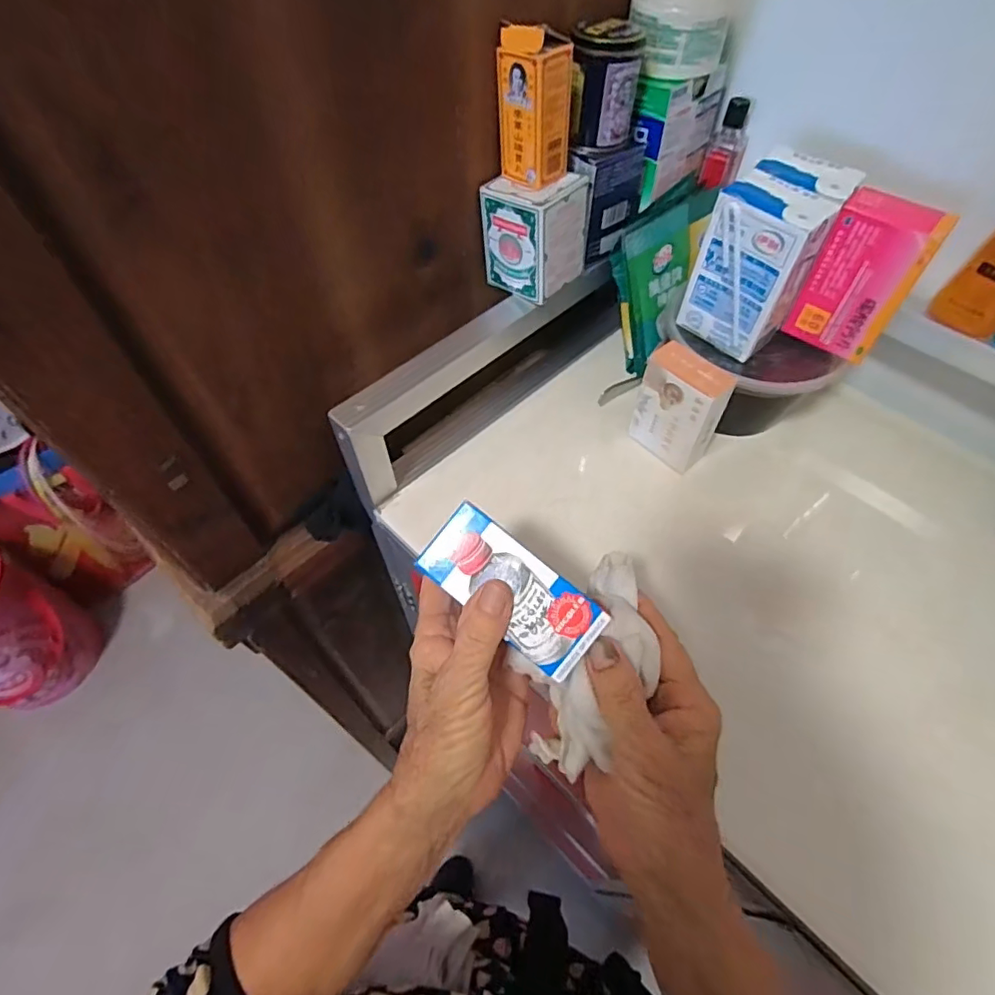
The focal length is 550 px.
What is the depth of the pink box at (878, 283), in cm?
38.2
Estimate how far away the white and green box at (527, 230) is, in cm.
42.0
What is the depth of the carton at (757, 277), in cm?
38.7
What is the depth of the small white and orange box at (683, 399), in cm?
42.7
